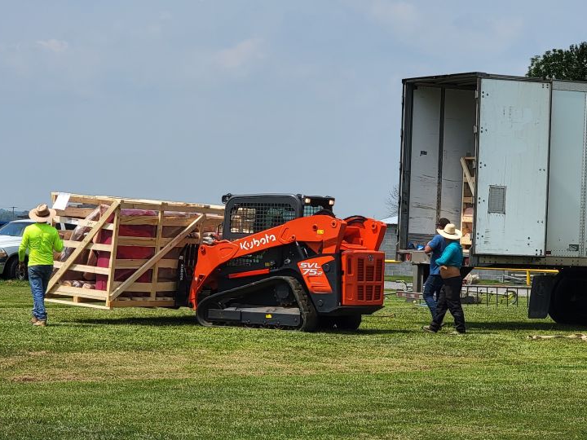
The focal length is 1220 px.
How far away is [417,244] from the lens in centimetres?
1977

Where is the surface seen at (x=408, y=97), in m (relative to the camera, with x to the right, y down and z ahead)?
(1.83, -1.95, 19.34)

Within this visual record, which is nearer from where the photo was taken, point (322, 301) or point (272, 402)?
point (272, 402)

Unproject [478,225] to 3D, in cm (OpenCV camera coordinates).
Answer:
(279, 8, 1837)

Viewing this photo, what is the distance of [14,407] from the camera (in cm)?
958

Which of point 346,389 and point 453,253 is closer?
point 346,389

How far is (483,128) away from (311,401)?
29.4 ft

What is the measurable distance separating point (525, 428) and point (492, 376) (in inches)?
132

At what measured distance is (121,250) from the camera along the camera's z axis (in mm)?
18050

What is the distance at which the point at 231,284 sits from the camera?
1799 cm

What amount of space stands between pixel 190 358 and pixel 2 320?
5.37 metres

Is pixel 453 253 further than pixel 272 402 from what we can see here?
Yes

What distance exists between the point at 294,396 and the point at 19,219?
25515mm

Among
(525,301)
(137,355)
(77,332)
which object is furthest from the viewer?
(525,301)

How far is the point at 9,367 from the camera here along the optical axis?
12362 millimetres

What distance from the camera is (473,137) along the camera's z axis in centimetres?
1968

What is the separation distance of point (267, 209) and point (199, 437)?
31.9ft

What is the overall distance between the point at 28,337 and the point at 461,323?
6133 millimetres

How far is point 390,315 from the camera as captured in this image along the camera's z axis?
72.6ft

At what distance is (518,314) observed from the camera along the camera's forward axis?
23879mm

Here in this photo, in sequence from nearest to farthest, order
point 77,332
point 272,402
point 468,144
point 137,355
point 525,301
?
point 272,402 → point 137,355 → point 77,332 → point 468,144 → point 525,301

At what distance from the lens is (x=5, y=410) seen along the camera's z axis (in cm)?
941

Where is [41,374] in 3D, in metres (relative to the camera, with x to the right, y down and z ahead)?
(-2.44, 1.49, 11.89)
